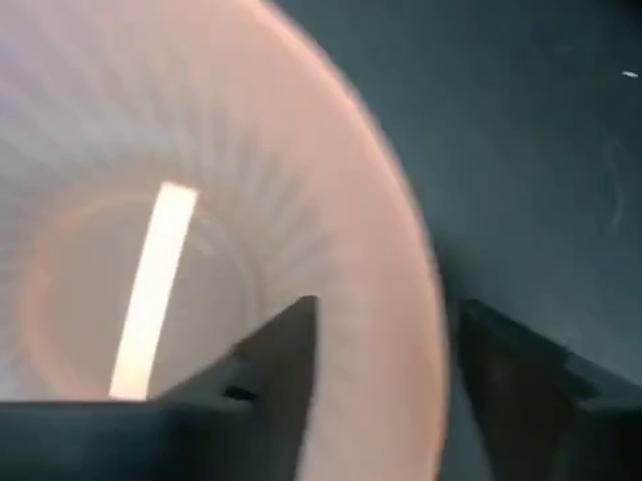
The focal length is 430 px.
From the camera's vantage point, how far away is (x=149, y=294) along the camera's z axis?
135 mm

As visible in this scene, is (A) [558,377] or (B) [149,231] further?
(B) [149,231]

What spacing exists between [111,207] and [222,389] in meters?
0.100

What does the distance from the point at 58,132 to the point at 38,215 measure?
1.11 inches

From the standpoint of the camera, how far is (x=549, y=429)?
62 millimetres

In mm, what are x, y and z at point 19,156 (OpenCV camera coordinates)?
(-92, -26, 136)

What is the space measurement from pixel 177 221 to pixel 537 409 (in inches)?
4.38

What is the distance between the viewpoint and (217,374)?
0.220 ft

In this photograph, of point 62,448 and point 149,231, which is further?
point 149,231

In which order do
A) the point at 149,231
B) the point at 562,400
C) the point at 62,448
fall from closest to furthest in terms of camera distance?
the point at 62,448 < the point at 562,400 < the point at 149,231

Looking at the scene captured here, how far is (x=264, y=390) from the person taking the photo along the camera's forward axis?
6.2cm

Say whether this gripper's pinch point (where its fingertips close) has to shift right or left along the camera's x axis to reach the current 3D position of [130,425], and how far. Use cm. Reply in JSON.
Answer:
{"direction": "left", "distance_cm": 3.0}

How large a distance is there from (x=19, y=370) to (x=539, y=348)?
0.498 ft

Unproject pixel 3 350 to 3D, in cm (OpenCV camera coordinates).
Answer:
(-10.1, 3.5, 14.1)

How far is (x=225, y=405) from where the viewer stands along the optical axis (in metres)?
0.056

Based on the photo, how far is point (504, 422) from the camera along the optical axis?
0.250 feet

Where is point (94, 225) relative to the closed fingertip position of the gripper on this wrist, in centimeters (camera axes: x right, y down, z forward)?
(-8.8, -2.4, 3.3)

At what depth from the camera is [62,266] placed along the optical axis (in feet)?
0.471

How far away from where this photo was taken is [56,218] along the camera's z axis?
0.143 metres

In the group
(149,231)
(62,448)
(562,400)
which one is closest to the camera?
(62,448)

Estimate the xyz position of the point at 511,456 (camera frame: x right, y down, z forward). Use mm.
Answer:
(34, 38, 75)

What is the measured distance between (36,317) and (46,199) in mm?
38

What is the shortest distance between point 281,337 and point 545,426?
0.046 m

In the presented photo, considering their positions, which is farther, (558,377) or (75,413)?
(558,377)

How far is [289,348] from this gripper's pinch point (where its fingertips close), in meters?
0.036

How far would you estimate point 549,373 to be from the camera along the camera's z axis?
0.064 meters

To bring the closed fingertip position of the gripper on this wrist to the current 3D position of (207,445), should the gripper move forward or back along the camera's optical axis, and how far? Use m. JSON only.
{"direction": "back", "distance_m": 0.065}
